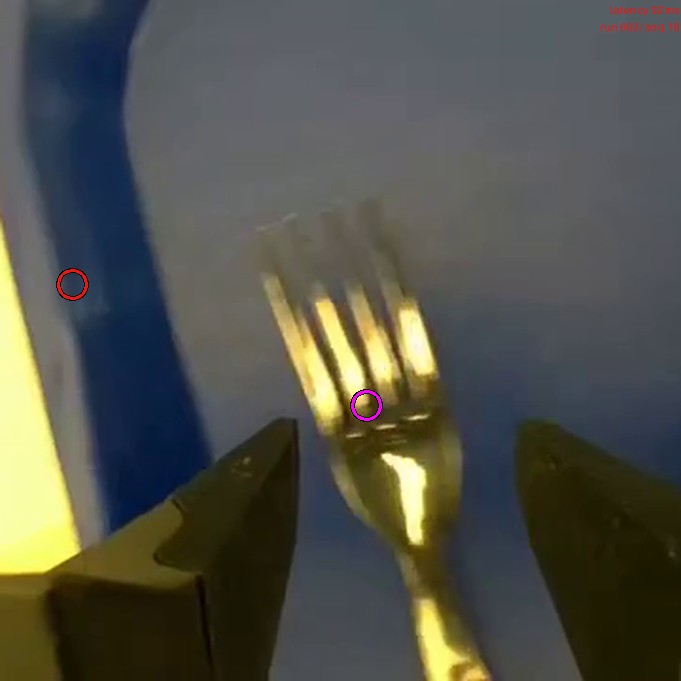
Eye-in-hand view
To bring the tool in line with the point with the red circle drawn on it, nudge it left.
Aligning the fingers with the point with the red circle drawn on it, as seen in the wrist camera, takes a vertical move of 1 inch up.
